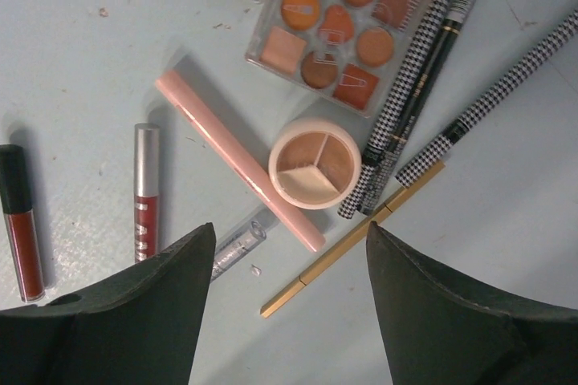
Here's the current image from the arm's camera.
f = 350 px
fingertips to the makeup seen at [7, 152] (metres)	0.16
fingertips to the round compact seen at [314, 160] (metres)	0.05
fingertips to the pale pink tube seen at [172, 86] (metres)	0.09
